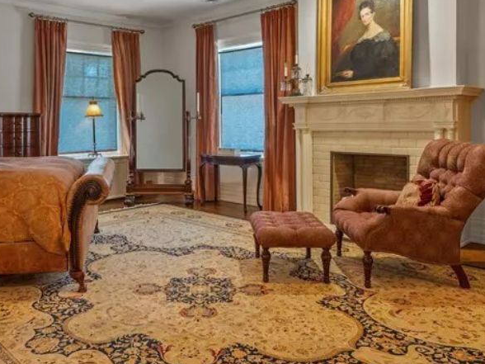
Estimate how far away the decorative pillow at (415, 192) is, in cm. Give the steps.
Endpoints: (396, 201), (442, 196)
Physical size ~ 33.4 cm
Size in pixels = sqrt((442 - 396)**2 + (201 - 196)**2) = 46 px
Focal length ~ 470 px
Distance = focal length * physical size / size in pixels = 470 * 33.4 / 46 = 341.3 cm
